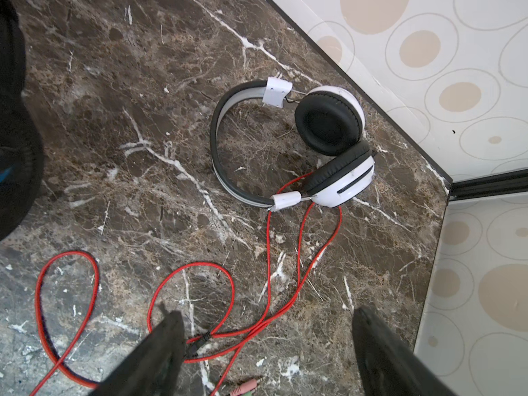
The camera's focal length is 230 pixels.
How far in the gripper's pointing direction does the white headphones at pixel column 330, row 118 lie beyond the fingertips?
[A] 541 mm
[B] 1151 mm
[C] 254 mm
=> [C] 254 mm
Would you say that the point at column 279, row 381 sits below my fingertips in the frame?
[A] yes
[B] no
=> [A] yes
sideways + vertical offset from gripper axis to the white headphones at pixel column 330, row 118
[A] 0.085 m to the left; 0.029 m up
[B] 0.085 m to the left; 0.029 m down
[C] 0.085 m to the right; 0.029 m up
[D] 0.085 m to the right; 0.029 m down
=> [C] 0.085 m to the right; 0.029 m up
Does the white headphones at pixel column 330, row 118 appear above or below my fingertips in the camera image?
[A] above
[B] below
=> [A] above
